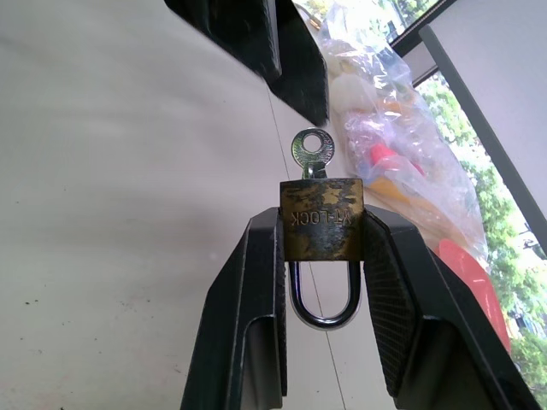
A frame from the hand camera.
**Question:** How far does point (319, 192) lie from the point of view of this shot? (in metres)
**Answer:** ~0.093 m

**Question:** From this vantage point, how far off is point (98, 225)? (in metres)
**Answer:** ~0.200 m

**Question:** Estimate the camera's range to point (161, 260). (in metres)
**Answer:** ~0.214 m

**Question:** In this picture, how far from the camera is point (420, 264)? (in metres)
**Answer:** ~0.065 m

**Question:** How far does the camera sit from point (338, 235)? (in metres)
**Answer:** ~0.091 m

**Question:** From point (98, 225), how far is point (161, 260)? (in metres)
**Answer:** ~0.043 m

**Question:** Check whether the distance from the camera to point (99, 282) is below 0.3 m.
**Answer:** Yes

